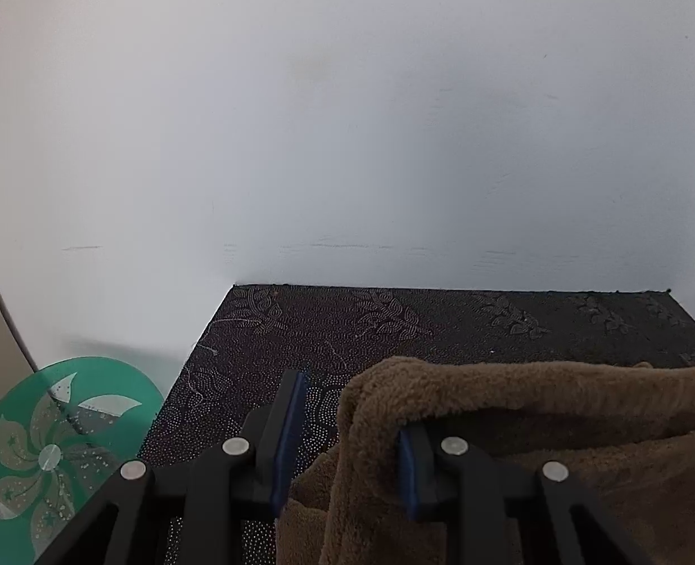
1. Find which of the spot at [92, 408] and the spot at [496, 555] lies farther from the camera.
spot at [92, 408]
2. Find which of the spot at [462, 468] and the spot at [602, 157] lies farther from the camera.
spot at [602, 157]
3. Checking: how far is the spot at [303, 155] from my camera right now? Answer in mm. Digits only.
397
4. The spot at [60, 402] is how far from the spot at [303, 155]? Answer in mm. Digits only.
583
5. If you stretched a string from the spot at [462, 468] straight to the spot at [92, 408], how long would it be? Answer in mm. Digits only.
598
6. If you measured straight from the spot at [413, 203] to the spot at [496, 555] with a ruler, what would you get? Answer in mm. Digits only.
408
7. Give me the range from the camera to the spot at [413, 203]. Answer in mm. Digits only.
421
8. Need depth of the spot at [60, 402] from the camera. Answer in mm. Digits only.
431
